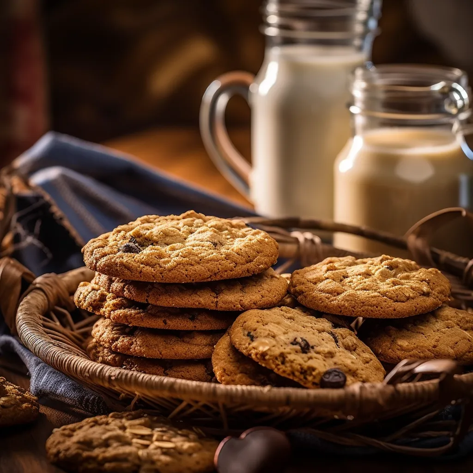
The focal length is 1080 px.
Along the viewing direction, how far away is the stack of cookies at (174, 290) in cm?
About 40.7 cm.

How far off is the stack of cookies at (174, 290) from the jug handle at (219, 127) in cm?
About 30.1 cm.

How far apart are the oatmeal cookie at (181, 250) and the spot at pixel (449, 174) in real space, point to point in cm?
About 19.3 cm.

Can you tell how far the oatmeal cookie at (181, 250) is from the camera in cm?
About 41.5 cm.

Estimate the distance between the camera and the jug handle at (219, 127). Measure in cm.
About 69.4 cm.

